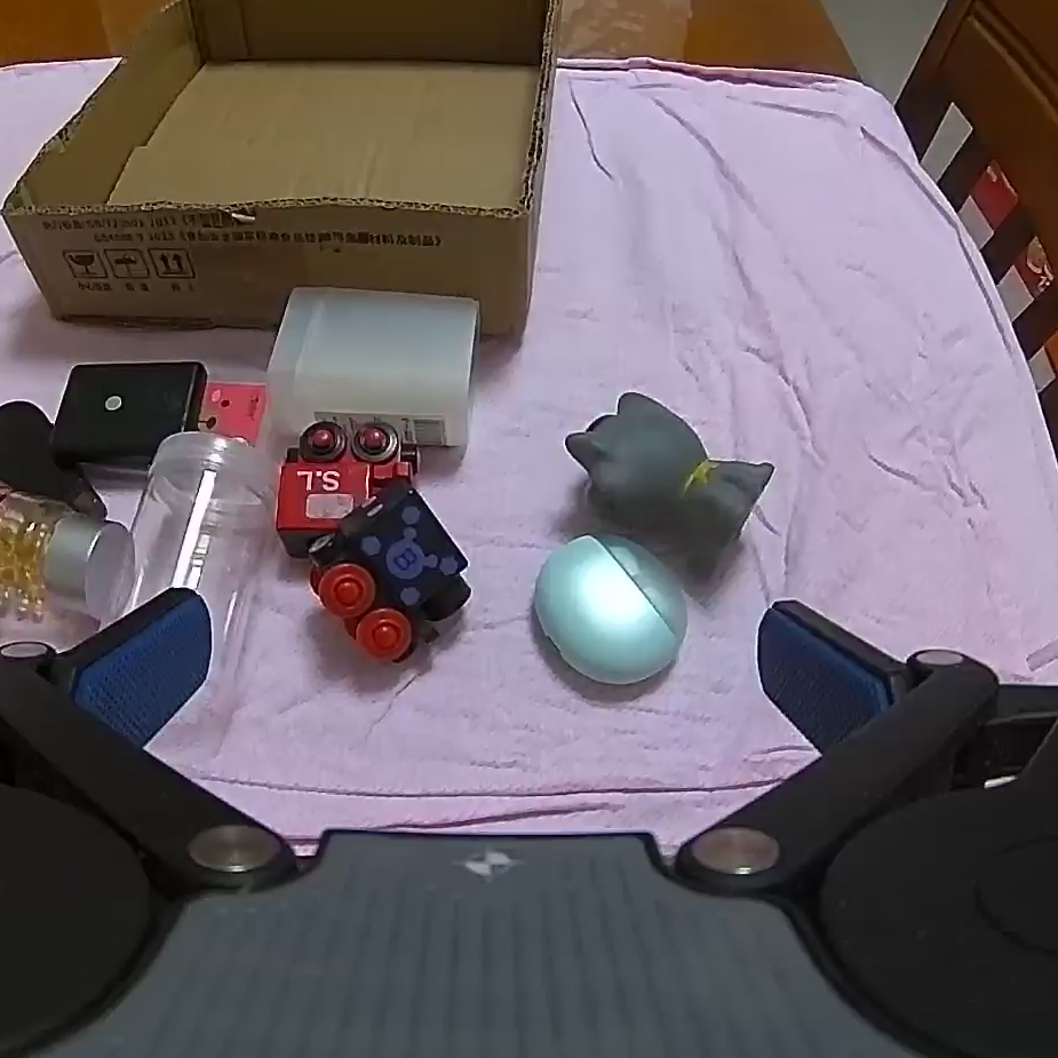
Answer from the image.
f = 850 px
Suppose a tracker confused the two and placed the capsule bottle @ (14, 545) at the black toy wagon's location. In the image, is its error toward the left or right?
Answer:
right
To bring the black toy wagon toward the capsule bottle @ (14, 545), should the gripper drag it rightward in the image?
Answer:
no
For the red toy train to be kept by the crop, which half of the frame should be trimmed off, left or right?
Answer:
right
